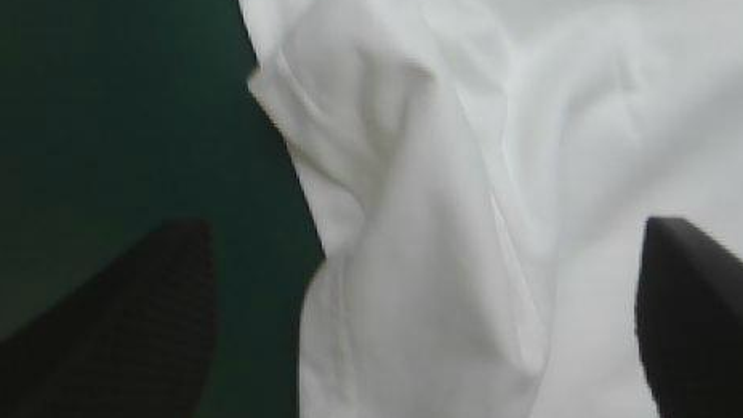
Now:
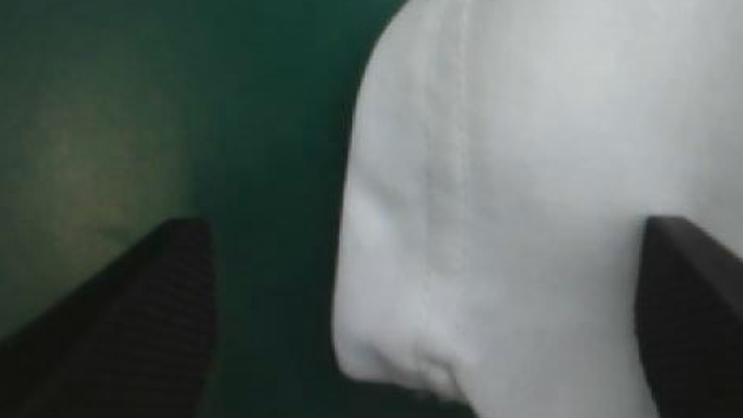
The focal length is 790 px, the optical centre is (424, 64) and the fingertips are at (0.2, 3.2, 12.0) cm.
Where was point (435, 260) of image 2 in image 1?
[341, 396]
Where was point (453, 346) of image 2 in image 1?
out of view
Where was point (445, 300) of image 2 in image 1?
[348, 415]
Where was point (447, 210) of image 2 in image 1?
[343, 369]
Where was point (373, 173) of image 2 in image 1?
[310, 356]
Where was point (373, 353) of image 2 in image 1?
out of view
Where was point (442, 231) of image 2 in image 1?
[343, 381]
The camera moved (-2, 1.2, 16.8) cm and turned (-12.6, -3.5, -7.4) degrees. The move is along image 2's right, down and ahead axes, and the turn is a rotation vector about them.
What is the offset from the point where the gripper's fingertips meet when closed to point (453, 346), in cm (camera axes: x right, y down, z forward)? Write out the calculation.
Match in image 1: out of view, so can't triangulate
Depth by eye: about 13.2 cm
Right of the camera = (x - centre x) * depth / focal length = (453 - 424) * 13.2 / 790 = 0.5 cm
Down from the camera = (y - centre y) * depth / focal length = (346 - 64) * 13.2 / 790 = 4.7 cm
Offset = (right, down, depth) - fingertips = (0.5, 4.7, 13.2) - (0.2, 3.2, 12.0) = (0.3, 1.5, 1.2) cm
Between the fingers? no
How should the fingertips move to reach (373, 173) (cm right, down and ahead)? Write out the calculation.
Match in image 1: (310, 356)
Lens distortion: too large to triangulate
Depth by eye: about 13.4 cm
Right of the camera = (x - centre x) * depth / focal length = (373 - 424) * 13.4 / 790 = -0.9 cm
Down from the camera = (y - centre y) * depth / focal length = (173 - 64) * 13.4 / 790 = 1.8 cm
Offset = (right, down, depth) - fingertips = (-0.9, 1.8, 13.4) - (0.2, 3.2, 12.0) = (-1.1, -1.4, 1.4) cm
Between the fingers? no
